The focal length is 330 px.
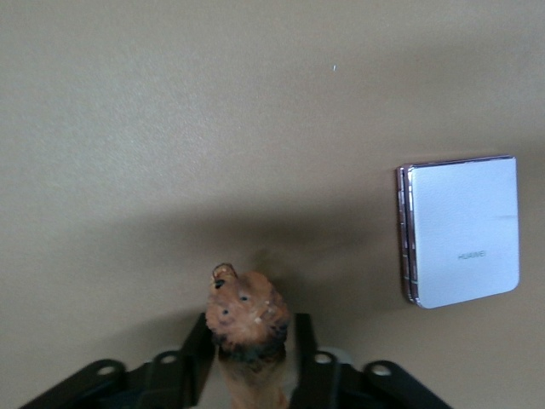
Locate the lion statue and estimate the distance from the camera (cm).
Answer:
[249,329], 12.7 cm

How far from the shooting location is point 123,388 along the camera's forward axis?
0.349 feet

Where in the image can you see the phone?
[460,232]

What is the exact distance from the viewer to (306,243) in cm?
19.2

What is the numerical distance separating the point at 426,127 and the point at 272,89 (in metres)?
0.097

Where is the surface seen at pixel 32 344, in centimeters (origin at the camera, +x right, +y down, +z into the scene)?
(-12.6, 7.1, 17.0)

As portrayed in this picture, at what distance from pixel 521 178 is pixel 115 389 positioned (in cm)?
25.2

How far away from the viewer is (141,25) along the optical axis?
0.167 meters

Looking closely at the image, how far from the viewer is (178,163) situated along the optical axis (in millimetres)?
176

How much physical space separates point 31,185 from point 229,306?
12.0cm

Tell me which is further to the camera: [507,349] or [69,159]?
[507,349]

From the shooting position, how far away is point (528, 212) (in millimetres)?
219

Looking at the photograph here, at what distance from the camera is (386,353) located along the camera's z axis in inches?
8.19

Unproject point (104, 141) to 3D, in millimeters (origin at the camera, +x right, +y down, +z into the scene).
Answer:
(-88, -34, 168)

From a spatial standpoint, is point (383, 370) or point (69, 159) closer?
point (383, 370)

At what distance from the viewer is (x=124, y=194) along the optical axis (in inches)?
6.78

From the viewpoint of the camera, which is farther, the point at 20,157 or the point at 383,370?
the point at 20,157

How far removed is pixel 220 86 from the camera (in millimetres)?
176

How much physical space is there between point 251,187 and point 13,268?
128 millimetres
